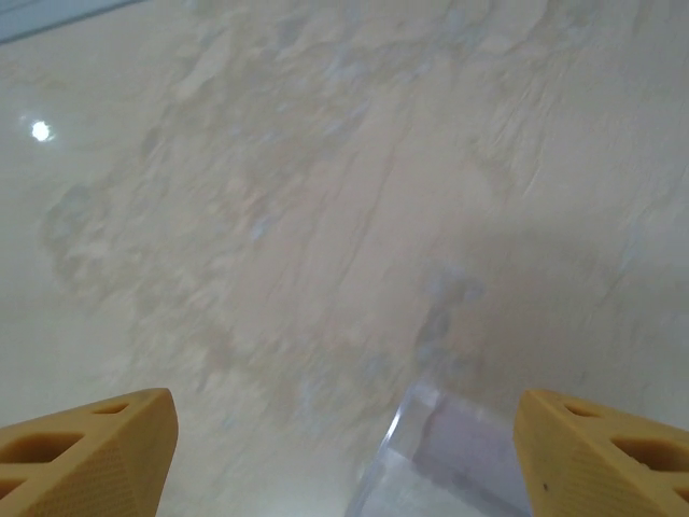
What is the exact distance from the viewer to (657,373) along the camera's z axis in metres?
0.186

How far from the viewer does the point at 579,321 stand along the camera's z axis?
195 millimetres

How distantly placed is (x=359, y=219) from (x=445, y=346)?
0.262 ft

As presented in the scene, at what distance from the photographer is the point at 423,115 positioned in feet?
0.714

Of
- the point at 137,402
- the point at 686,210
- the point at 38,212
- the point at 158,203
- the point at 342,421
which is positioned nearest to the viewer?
the point at 137,402

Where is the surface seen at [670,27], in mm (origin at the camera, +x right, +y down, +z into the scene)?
(143, -99, 184)

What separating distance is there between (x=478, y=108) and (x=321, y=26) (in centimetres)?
10.0

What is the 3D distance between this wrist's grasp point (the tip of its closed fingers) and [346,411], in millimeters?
147

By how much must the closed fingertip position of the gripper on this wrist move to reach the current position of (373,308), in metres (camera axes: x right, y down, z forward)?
(0.016, -0.006, 0.133)

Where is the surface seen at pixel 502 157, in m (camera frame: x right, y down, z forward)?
(0.078, -0.048, 0.206)

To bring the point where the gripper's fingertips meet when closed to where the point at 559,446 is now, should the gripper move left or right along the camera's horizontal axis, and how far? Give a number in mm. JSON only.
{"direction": "right", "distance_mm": 39}

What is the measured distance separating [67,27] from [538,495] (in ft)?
1.236

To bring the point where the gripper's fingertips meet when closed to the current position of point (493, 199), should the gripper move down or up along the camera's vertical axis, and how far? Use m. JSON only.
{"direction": "up", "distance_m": 0.061}

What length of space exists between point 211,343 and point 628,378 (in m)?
0.220

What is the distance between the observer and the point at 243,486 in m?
0.252

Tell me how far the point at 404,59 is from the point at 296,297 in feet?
0.461

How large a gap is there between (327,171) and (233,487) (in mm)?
196

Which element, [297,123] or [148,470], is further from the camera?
[297,123]

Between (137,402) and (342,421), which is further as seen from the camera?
(342,421)

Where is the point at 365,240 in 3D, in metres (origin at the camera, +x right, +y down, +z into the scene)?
(0.013, -0.008, 0.228)

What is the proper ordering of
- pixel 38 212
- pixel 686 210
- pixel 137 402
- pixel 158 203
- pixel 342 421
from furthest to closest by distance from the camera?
pixel 38 212
pixel 158 203
pixel 342 421
pixel 686 210
pixel 137 402

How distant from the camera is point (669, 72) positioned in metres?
0.184

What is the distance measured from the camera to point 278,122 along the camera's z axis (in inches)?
9.60

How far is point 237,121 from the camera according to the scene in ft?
0.827

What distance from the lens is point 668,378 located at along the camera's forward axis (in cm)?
18.5

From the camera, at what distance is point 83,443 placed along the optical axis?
6.8 centimetres

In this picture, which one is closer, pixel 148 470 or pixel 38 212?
pixel 148 470
